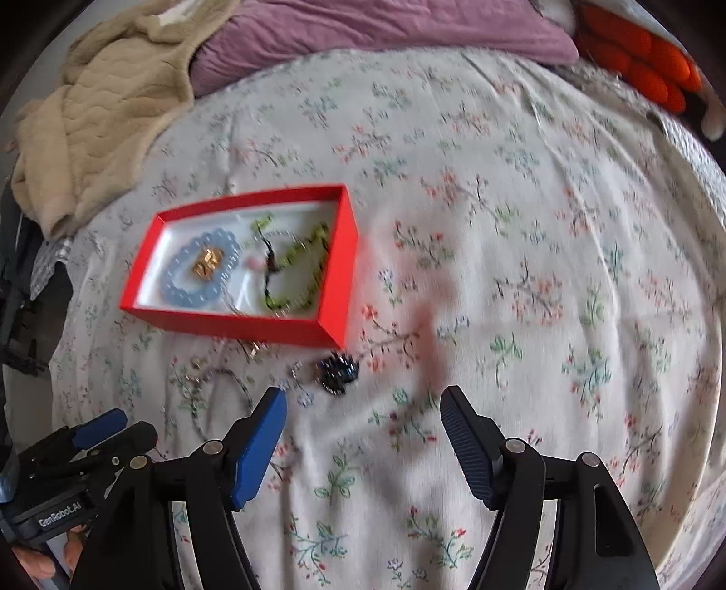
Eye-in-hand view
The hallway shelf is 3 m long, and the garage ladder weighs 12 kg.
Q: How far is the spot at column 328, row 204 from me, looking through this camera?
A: Approximately 17.4 centimeters.
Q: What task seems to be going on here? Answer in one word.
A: Tidying
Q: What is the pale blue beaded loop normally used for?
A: Wearing as jewellery
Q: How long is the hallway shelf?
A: The hallway shelf is 3 m long.
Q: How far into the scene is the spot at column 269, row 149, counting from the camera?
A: Approximately 25.1 centimeters.
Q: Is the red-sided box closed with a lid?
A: No, the box is open.
